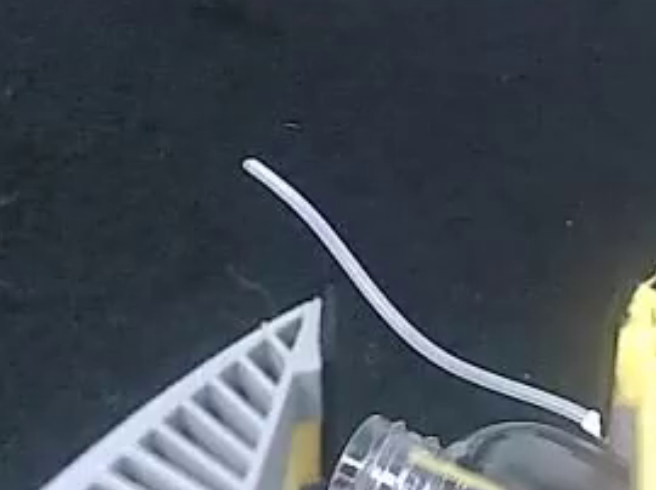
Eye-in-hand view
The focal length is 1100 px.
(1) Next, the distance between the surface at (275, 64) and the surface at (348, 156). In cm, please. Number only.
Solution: 4.3
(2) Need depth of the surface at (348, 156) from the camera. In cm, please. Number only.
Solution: 29.2
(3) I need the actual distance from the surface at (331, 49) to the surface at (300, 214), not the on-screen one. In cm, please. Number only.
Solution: 6.5
